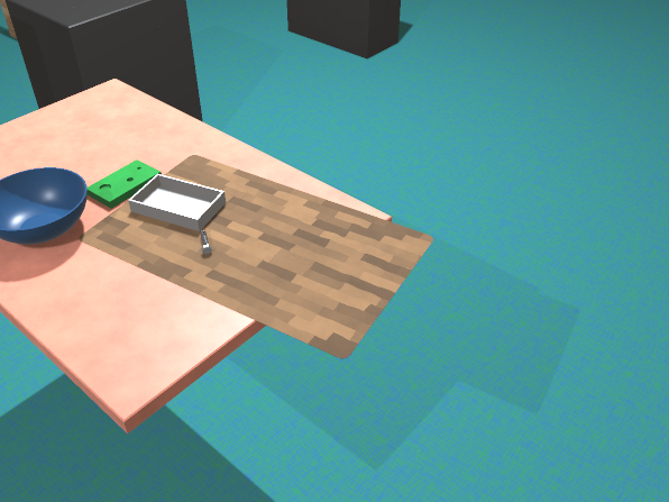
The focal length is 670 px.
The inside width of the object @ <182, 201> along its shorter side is 8.4 cm.
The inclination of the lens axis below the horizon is 41 deg.
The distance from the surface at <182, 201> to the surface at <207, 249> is 15.9 cm.
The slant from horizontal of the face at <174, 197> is 0 deg.
